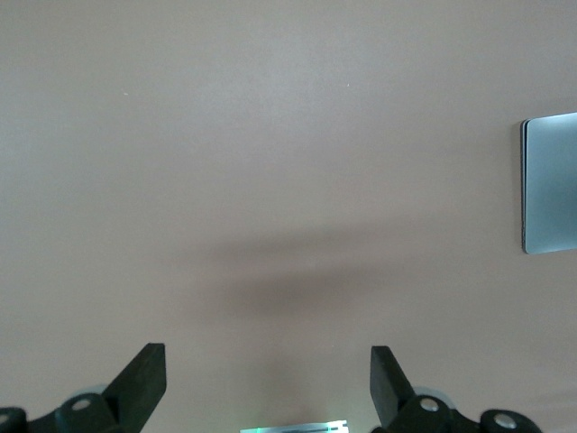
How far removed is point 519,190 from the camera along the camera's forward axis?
21.11 inches

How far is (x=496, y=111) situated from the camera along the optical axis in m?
0.513

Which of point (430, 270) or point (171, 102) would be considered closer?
point (171, 102)

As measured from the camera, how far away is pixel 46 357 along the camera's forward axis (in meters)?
0.598

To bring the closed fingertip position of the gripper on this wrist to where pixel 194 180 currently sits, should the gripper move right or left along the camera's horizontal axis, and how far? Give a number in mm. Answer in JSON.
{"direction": "left", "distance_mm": 139}

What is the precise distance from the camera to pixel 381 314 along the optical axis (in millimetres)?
577

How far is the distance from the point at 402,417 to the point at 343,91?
1.571 feet

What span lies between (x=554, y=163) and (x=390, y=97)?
26.9 cm

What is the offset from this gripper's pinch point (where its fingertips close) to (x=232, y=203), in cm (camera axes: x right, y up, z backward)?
(-8.1, 8.9, -37.8)

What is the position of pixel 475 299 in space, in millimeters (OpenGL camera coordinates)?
(303, -131, -571)

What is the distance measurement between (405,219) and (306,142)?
0.636ft

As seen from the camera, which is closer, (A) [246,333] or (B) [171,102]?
(B) [171,102]

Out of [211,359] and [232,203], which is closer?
[232,203]

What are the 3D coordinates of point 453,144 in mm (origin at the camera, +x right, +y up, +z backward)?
(245, 114, -523)

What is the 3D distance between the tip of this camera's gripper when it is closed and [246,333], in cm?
44.5

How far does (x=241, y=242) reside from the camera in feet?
1.820

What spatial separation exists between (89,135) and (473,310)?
66.9 cm

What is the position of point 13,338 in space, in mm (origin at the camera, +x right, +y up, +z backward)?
(-473, -202, -591)

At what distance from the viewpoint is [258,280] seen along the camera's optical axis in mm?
567

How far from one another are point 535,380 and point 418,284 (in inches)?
10.89

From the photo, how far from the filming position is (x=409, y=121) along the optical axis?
0.517 meters

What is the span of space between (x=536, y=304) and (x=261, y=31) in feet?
2.004

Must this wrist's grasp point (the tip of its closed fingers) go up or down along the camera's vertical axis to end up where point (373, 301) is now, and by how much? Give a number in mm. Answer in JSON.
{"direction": "down", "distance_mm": 71}

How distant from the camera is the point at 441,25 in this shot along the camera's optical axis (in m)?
0.491

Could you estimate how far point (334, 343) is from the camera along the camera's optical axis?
1.929ft
